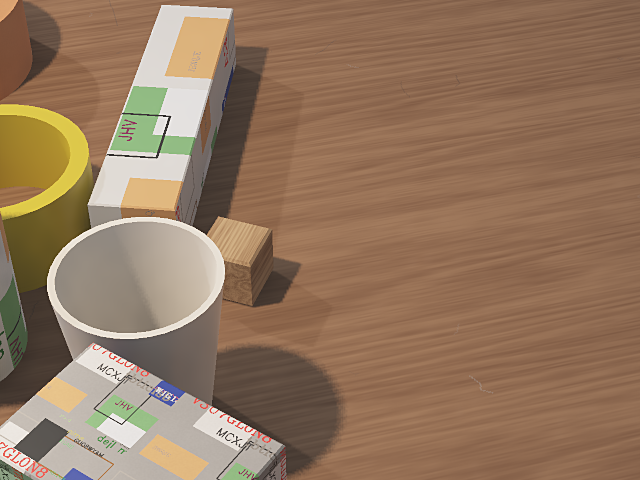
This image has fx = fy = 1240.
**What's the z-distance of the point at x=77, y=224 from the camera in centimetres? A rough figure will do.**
62 cm

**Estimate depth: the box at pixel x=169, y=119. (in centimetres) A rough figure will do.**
65 cm

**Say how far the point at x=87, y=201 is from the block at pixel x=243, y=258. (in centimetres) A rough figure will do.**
9 cm

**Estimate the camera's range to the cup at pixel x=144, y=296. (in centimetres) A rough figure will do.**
54 cm

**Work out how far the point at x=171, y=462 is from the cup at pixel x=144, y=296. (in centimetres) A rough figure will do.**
14 cm

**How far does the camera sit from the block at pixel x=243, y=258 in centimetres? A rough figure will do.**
59 cm

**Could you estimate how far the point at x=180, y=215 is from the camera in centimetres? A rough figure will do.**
62 cm

